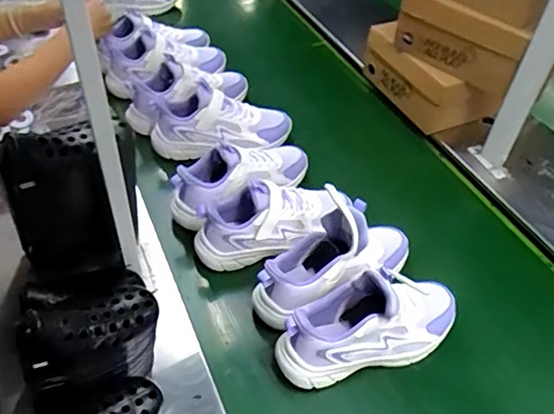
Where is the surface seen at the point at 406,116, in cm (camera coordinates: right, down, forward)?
(26.6, -18.7, 105.9)

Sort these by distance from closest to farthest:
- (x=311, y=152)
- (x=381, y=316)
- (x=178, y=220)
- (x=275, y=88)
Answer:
(x=381, y=316) < (x=178, y=220) < (x=311, y=152) < (x=275, y=88)

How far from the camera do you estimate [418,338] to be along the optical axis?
2.225ft

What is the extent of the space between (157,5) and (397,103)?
716 mm

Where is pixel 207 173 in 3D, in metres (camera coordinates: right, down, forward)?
(-0.113, -0.055, 0.834)

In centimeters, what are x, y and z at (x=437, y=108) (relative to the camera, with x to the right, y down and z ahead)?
(29.8, -18.3, 95.1)

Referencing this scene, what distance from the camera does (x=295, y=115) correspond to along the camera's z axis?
113.6 cm

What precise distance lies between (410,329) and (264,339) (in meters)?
0.198

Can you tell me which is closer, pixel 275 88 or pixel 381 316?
pixel 381 316

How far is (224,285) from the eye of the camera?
795mm

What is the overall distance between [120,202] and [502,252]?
2.025ft

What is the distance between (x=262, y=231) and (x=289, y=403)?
239 mm

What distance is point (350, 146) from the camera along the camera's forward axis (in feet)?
3.405

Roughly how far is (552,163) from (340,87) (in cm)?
45.4

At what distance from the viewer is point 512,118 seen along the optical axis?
874mm

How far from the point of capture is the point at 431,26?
3.002 ft

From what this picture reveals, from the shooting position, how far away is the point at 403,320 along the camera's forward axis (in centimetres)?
65.5

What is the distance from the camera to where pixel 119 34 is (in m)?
1.057

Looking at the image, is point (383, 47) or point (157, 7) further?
point (157, 7)

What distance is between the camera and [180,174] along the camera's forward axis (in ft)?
2.533

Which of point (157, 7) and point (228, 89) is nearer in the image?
point (228, 89)

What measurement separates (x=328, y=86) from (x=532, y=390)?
75.5cm

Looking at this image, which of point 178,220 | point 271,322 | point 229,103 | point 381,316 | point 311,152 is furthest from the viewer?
point 311,152
